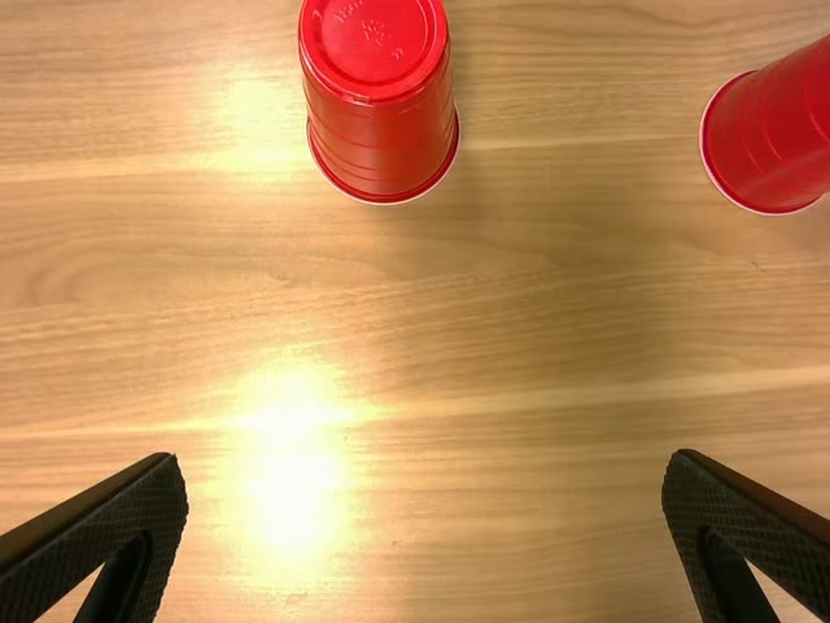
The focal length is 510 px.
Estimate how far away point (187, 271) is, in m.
0.313
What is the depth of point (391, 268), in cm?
31.9
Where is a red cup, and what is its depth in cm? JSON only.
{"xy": [372, 55], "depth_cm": 20.8}
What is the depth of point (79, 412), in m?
0.309
